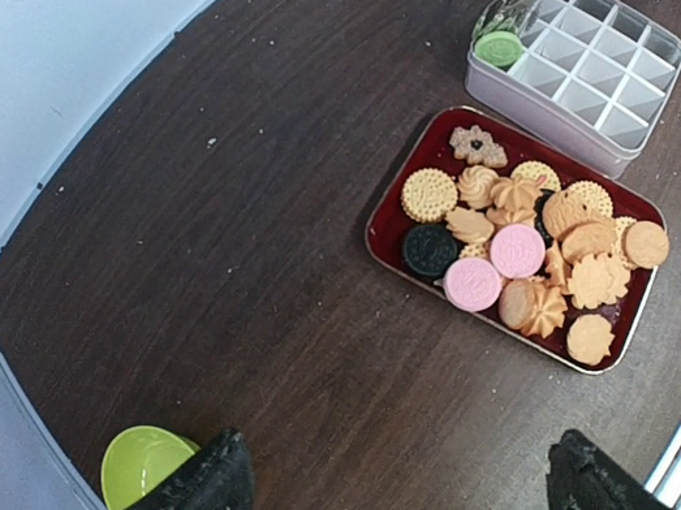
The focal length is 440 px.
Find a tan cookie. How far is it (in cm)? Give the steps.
Pixel: (429, 191)
Endpoints: (401, 195), (457, 195)
Apparent span = 457 - 401 = 56 px
Real span ≈ 4.8 cm
Depth = focal length · real span / apparent span = 440 · 4.8 / 56 = 37.7 cm
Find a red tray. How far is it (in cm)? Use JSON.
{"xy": [388, 224], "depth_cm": 37.3}
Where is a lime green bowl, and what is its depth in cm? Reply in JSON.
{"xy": [142, 457], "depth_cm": 30.1}
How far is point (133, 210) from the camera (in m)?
0.40
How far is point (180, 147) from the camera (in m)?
0.42
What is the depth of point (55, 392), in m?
0.34
